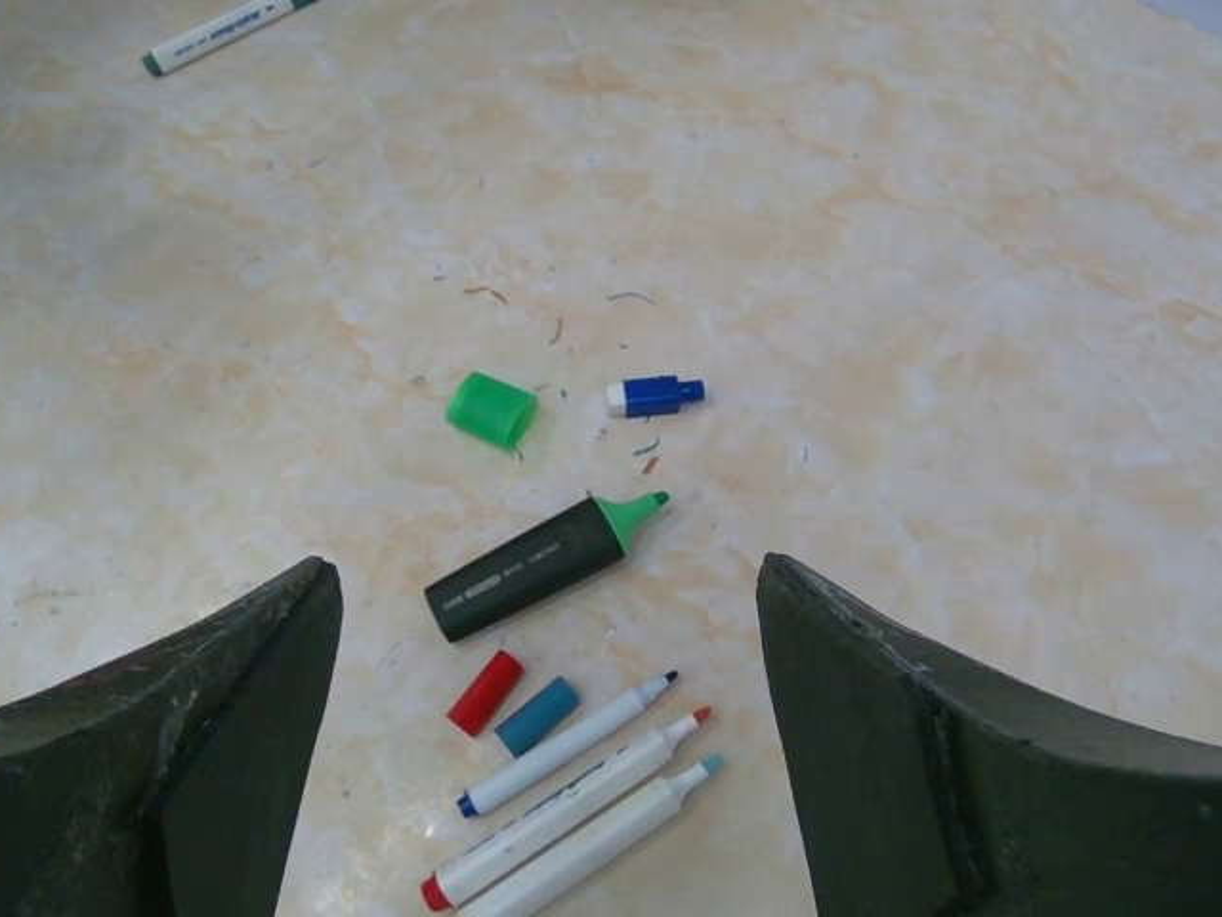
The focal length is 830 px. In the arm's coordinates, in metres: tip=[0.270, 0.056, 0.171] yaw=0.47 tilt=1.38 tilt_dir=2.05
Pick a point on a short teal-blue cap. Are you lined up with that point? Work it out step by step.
Short teal-blue cap: pixel (537, 715)
Where the gripper would land if lowered straight down: (573, 743)
Error right in the image ~ -0.013 m
Error up in the image ~ 0.010 m
Image right, in the arm's axes = (cos(yaw), sin(yaw)) = (cos(0.47), sin(0.47)) = (0.892, 0.453)
Image up, in the arm's axes = (-sin(yaw), cos(yaw)) = (-0.453, 0.892)
Move = error right * image right + error up * image up = -0.013 * (0.892, 0.453) + 0.010 * (-0.453, 0.892) = (-0.016, 0.003) m
Goal = tip + move = (0.270, 0.056) + (-0.016, 0.003) = (0.254, 0.059) m
Distance to move = sqrt((-0.016)**2 + 0.003**2) = 0.016 m
Lined up (within 0.02 m)? 0.016 < 0.02, so yes
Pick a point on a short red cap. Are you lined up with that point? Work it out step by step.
Short red cap: pixel (485, 692)
Where the gripper would land if lowered straight down: (573, 743)
Error right in the image ~ -0.031 m
Error up in the image ~ 0.018 m
Image right, in the arm's axes = (cos(yaw), sin(yaw)) = (cos(0.47), sin(0.47)) = (0.892, 0.453)
Image up, in the arm's axes = (-sin(yaw), cos(yaw)) = (-0.453, 0.892)
Move = error right * image right + error up * image up = -0.031 * (0.892, 0.453) + 0.018 * (-0.453, 0.892) = (-0.036, 0.002) m
Goal = tip + move = (0.270, 0.056) + (-0.036, 0.002) = (0.234, 0.058) m
Distance to move = sqrt((-0.036)**2 + 0.002**2) = 0.036 m
Lined up (within 0.02 m)? 0.036 >= 0.02, so no
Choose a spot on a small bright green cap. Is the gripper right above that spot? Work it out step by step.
Small bright green cap: pixel (493, 409)
Where the gripper would land if lowered straight down: (573, 743)
Error right in the image ~ -0.032 m
Error up in the image ~ 0.131 m
Image right, in the arm's axes = (cos(yaw), sin(yaw)) = (cos(0.47), sin(0.47)) = (0.892, 0.453)
Image up, in the arm's axes = (-sin(yaw), cos(yaw)) = (-0.453, 0.892)
Move = error right * image right + error up * image up = -0.032 * (0.892, 0.453) + 0.131 * (-0.453, 0.892) = (-0.088, 0.102) m
Goal = tip + move = (0.270, 0.056) + (-0.088, 0.102) = (0.182, 0.158) m
Distance to move = sqrt((-0.088)**2 + 0.102**2) = 0.135 m
Lined up (within 0.02 m)? 0.135 >= 0.02, so no
